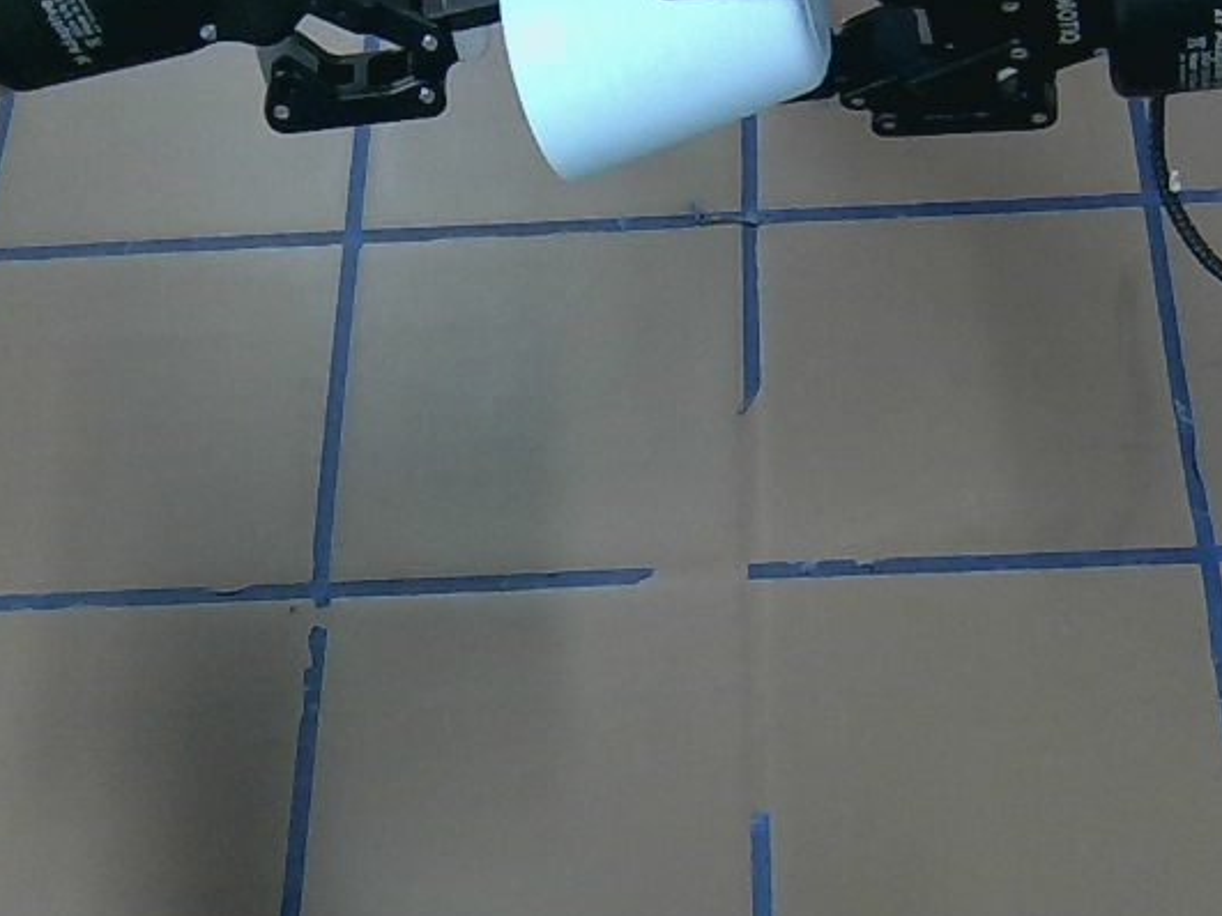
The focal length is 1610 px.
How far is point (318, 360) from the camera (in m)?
0.958
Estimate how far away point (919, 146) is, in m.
0.995
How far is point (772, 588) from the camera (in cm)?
88.2
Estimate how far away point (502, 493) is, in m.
0.913
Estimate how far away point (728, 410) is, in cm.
93.1
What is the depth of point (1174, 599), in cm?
86.6
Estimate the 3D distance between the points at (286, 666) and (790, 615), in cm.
27.7
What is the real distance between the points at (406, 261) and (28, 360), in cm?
23.6
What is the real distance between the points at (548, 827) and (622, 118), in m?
0.450
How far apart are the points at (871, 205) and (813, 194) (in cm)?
3.6
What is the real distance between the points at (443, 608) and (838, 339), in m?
0.279
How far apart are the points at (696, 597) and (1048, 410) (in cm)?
22.9
